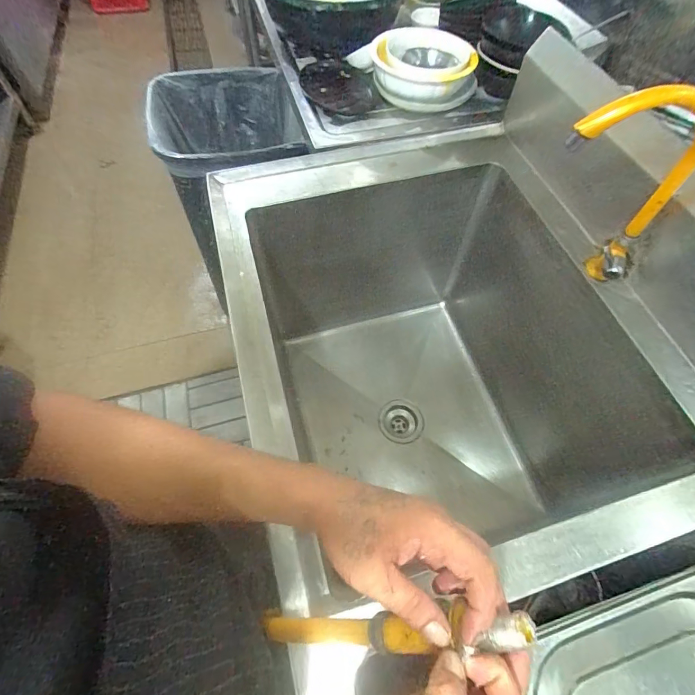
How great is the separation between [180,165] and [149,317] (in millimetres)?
893

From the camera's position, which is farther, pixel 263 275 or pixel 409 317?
pixel 409 317

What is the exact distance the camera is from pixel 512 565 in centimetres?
47.4

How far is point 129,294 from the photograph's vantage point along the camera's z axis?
5.664 ft

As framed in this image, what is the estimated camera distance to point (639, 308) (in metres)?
0.64

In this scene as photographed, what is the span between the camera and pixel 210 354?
1.64 metres

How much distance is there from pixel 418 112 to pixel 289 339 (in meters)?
0.71

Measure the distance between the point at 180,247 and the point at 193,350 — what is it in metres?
0.59

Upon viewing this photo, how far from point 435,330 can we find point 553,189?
0.60 meters

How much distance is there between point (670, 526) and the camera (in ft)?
1.58

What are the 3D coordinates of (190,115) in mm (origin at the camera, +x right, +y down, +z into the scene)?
(-484, -717, 1218)

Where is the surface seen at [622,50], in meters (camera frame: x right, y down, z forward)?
(0.561, -0.606, 0.784)

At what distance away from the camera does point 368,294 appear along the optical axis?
117.2cm

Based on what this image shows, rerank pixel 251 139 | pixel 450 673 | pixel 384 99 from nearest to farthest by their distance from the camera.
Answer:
pixel 450 673
pixel 384 99
pixel 251 139

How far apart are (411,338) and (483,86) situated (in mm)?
707

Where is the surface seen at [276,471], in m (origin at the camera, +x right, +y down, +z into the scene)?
(-0.058, 0.102, 0.344)

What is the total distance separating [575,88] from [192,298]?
1516mm

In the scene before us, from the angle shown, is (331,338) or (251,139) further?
(251,139)

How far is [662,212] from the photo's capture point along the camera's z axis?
1.887 feet

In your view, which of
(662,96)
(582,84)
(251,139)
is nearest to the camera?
(662,96)

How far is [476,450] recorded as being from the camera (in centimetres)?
111.0

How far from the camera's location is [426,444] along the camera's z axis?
1.14m

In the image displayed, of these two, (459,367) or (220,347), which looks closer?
(459,367)
